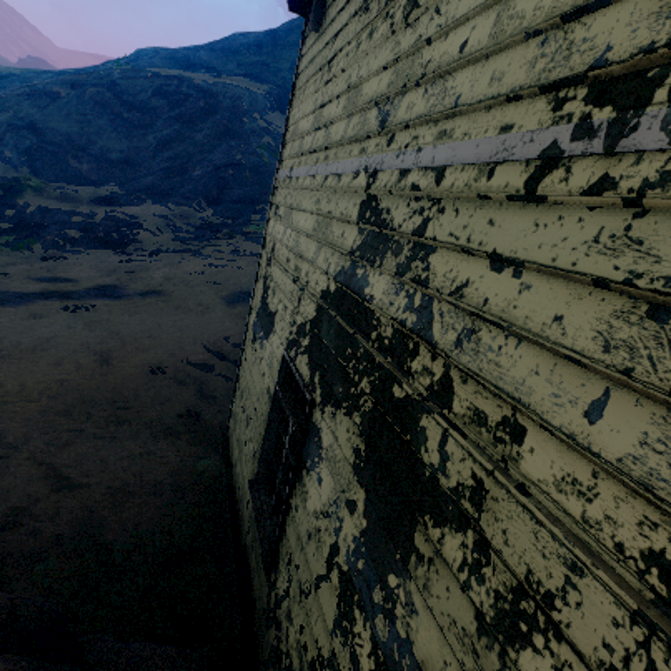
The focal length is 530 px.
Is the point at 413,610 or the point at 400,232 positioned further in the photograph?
the point at 400,232

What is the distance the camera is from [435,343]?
7.41 feet

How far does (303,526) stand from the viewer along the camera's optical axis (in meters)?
3.66

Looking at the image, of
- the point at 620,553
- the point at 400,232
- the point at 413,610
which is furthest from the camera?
the point at 400,232

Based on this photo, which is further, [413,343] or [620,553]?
[413,343]

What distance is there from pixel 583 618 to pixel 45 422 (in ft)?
34.9

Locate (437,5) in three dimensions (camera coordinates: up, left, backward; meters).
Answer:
(1.74, -0.57, -3.10)

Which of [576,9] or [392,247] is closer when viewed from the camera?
[576,9]

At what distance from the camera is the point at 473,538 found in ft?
5.59

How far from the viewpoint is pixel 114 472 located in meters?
8.90

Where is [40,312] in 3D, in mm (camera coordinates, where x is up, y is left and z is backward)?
(421, 7221, -14734)

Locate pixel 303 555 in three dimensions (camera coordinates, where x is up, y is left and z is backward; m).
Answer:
(-1.53, 0.21, -3.57)

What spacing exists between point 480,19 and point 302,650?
3582 millimetres

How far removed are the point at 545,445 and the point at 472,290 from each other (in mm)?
771

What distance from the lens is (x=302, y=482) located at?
3.91m

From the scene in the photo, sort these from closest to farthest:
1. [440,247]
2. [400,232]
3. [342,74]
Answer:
[440,247]
[400,232]
[342,74]

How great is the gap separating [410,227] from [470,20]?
0.94 m

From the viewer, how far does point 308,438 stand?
3.99 m

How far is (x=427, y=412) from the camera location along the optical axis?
86.5 inches

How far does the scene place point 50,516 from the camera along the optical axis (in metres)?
7.42

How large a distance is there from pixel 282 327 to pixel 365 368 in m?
2.84

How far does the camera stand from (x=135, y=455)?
963cm

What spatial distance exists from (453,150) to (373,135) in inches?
56.0
